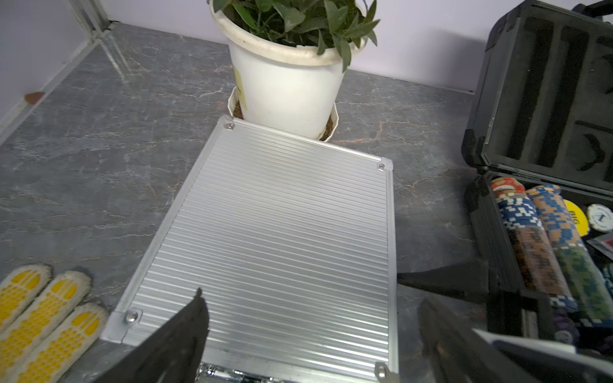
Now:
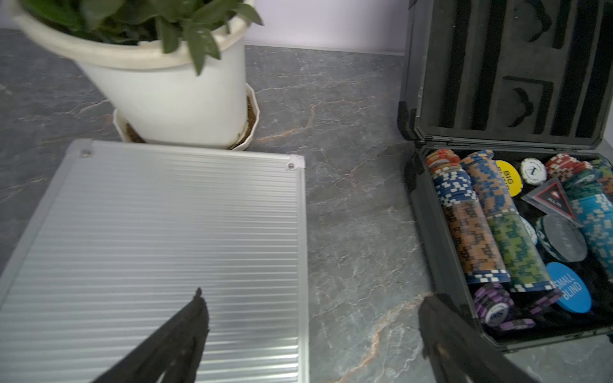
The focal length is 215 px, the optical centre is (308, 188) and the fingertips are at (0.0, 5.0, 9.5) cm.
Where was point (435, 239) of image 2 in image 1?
[496, 256]
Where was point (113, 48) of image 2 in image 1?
[281, 47]
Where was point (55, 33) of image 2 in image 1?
[246, 32]
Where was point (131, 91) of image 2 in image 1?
[269, 80]
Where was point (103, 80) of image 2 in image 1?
[251, 70]
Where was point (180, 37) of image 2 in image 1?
[328, 45]
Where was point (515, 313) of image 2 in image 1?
[580, 345]
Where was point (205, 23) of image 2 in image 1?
[350, 37]
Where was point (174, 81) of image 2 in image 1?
[302, 78]
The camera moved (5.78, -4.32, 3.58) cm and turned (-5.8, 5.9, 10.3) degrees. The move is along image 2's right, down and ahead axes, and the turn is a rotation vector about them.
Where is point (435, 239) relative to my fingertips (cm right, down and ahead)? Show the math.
Match in image 1: (496, 256)
Lens distortion: small
Corrected for the turn = (496, 256) rotated by (5.8, -5.9, -10.3) degrees = (463, 199)
Parallax in y = 199 - 239 = -40 px
Pixels from centre = 199 - 188 = 11 px
Depth = (focal length * move down - pixels from centre * move ahead) / parallax = (215 * (-4.32) - 11 * 3.58) / (-40) = (-928.8 - 39.38) / (-40) = -968.18 / (-40) = 24.2 cm
Right of the camera ≈ 14.3 cm
Down from the camera ≈ 5.3 cm
From the fingertips = (right, down, depth) - fingertips = (14.3, 5.3, 24.2) - (0.0, 5.0, 9.5) = (14.3, 0.3, 14.7) cm
Between the fingers? no
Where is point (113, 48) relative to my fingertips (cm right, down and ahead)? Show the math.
Match in image 1: (281, 47)
Lens distortion: small
Corrected for the turn = (281, 47) rotated by (5.8, -5.9, -10.3) degrees = (226, 20)
Parallax in x = 226 - 113 = 113 px
Pixels from centre = 226 - 308 = -82 px
Depth = (focal length * move right - pixels from centre * move ahead) / parallax = (215 * 5.78 - (-82) * 3.58) / 113 = (1242.7 - (-293.56)) / 113 = 1536.26 / 113 = 13.6 cm
Right of the camera ≈ -12.4 cm
Down from the camera ≈ -8.4 cm
From the fingertips = (right, down, depth) - fingertips = (-12.4, -8.4, 13.6) - (0.0, 5.0, 9.5) = (-12.4, -13.4, 4.1) cm
Between the fingers? no
